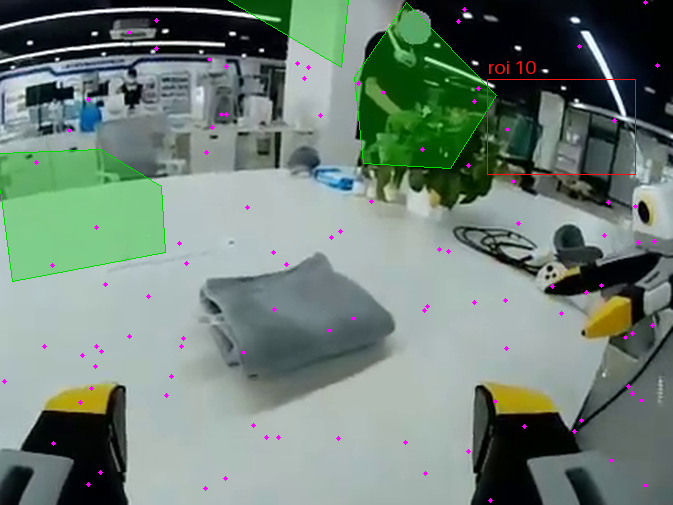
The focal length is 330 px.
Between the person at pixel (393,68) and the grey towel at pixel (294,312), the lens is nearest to the grey towel.
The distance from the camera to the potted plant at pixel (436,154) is 76.2 centimeters.
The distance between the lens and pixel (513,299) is 52.6 centimeters.
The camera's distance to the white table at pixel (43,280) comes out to 37.7 centimeters.
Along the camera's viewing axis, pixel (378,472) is 23.4 centimeters out.
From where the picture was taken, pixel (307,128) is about 342.8 centimeters away.
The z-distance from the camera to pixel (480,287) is 55.6 centimeters.
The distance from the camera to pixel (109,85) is 428.8 centimeters.
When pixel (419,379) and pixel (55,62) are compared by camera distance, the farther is pixel (55,62).
